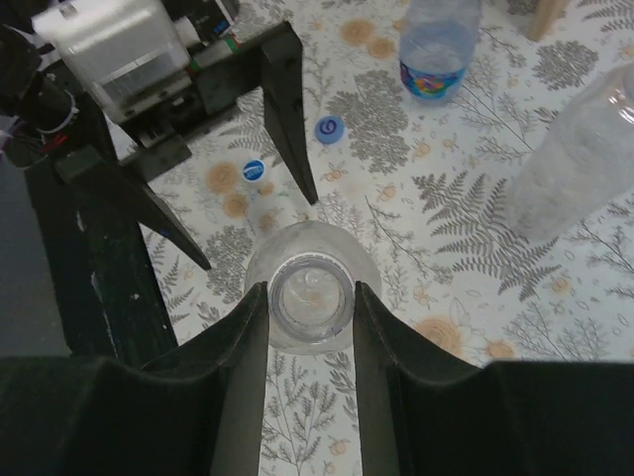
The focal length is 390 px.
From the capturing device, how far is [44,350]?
1.443ft

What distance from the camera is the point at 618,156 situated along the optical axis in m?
0.211

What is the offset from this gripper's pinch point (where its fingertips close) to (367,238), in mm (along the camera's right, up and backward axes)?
(52, 23, -245)

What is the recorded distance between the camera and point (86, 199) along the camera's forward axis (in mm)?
487

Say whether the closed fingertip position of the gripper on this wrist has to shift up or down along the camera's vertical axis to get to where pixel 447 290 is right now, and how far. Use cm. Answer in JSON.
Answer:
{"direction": "down", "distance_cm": 2.6}

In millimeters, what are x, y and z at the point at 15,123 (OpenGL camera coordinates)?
(-431, 169, -549)

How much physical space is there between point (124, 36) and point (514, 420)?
0.165 metres

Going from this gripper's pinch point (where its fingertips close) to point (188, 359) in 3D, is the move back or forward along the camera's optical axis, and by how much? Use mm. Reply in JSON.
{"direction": "back", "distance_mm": 72}

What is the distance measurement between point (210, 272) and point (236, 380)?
0.356 m

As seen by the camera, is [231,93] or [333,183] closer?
[231,93]

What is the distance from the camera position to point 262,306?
0.119 m

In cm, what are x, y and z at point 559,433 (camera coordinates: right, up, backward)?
(1.9, -1.5, -3.0)

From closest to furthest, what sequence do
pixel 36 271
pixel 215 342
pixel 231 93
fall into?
pixel 215 342, pixel 231 93, pixel 36 271

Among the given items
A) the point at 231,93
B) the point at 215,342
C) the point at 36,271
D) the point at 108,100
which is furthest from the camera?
the point at 36,271

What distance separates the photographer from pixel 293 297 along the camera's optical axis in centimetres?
14.8

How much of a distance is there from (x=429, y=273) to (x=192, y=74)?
269mm

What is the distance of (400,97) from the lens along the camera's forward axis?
1.408ft

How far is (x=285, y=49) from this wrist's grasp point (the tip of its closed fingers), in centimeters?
13.7

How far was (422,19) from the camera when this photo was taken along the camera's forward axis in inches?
12.41

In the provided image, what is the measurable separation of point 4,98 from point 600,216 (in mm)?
633

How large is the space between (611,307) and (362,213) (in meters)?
0.236

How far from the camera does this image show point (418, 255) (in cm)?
37.9

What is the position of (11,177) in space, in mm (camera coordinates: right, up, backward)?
(-417, 89, -524)

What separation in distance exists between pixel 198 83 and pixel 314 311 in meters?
0.140

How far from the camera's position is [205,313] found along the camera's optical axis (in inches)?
16.11

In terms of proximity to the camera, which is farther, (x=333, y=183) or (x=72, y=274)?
(x=72, y=274)

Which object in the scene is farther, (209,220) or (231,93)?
(209,220)
